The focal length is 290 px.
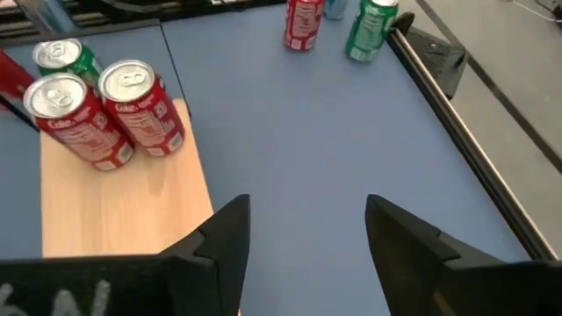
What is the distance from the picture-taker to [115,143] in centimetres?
33.6

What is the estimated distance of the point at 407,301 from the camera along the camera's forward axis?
7.6 cm

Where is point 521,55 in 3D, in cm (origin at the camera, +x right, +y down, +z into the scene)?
(158.7, -69.8, 188.9)

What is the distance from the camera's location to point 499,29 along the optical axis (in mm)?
2000

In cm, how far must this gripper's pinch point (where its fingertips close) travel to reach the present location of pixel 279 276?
29.7

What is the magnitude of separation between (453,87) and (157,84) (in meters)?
0.95

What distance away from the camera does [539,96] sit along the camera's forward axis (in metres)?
1.73

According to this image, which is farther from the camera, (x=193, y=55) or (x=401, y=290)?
(x=193, y=55)

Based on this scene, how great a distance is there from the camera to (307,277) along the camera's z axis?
0.38m

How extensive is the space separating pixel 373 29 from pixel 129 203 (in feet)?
1.54

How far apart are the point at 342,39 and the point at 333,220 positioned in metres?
0.38

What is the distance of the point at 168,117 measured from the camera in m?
0.33

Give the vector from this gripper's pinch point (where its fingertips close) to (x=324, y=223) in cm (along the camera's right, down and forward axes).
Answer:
(4.7, 7.4, 30.3)

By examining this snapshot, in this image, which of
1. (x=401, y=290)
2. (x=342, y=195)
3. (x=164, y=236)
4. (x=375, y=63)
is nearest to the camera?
(x=401, y=290)

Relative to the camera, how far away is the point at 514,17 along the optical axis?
6.799 feet

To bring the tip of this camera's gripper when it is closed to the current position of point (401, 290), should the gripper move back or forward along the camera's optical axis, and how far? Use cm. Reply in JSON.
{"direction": "back", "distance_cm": 3.1}

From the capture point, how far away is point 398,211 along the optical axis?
3.48 inches

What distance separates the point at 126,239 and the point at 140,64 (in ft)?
0.66

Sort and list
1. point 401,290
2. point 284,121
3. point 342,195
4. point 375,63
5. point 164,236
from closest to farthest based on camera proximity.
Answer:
point 401,290 → point 164,236 → point 342,195 → point 284,121 → point 375,63

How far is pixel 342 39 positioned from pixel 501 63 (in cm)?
184.6

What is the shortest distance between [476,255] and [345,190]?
0.38 metres

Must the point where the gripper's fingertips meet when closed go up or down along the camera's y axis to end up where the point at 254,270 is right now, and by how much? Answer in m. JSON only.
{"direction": "down", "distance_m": 0.128}

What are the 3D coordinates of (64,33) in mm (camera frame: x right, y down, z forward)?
(-336, -192, 428)

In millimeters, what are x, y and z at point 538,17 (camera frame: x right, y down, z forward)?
(1892, -1063, 2102)

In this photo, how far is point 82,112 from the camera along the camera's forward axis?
279 mm

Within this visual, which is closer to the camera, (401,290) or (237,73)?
(401,290)

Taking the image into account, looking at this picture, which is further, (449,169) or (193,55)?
(193,55)
